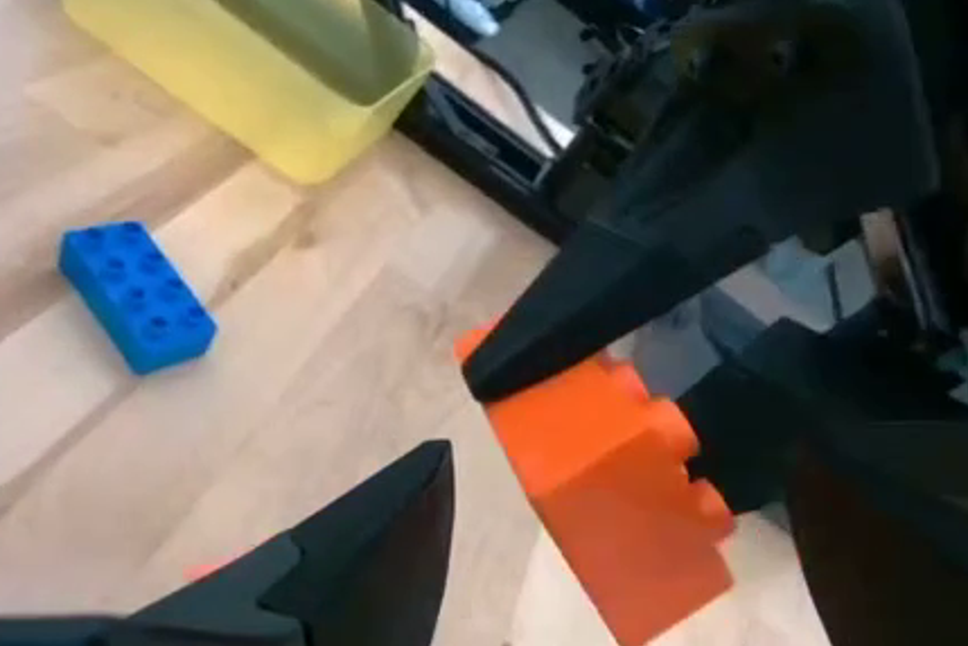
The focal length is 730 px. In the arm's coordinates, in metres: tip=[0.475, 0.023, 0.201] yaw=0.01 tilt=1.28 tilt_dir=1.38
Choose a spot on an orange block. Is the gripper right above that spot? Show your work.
Orange block: at (596, 439)
Where the gripper would land: (615, 469)
Error right in the picture: about -0.009 m
Error up in the picture: about -0.004 m
Picture right, in the arm's axes = (cos(yaw), sin(yaw)) = (cos(0.01), sin(0.01)) = (1.000, 0.010)
Picture up, in the arm's axes = (-sin(yaw), cos(yaw)) = (-0.010, 1.000)
Move = error right * picture right + error up * picture up = -0.009 * (1.000, 0.010) + (-0.004) * (-0.010, 1.000) = (-0.009, -0.004) m
New position = tip + move = (0.475, 0.023) + (-0.009, -0.004) = (0.466, 0.019) m
Length of the move = sqrt((-0.009)^2 + (-0.004)^2) = 0.010 m
Lined up (within 0.02 m)? 0.010 < 0.02, so yes
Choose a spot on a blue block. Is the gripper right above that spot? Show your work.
Blue block: at (120, 272)
Where the gripper would land: (615, 469)
Error right in the picture: about -0.106 m
Error up in the picture: about 0.169 m
Picture right, in the arm's axes = (cos(yaw), sin(yaw)) = (cos(0.01), sin(0.01)) = (1.000, 0.010)
Picture up, in the arm's axes = (-sin(yaw), cos(yaw)) = (-0.010, 1.000)
Move = error right * picture right + error up * picture up = -0.106 * (1.000, 0.010) + 0.169 * (-0.010, 1.000) = (-0.108, 0.168) m
New position = tip + move = (0.475, 0.023) + (-0.108, 0.168) = (0.367, 0.191) m
Length of the move = sqrt((-0.108)^2 + 0.168^2) = 0.200 m
Lined up (within 0.02 m)? 0.200 >= 0.02, so no
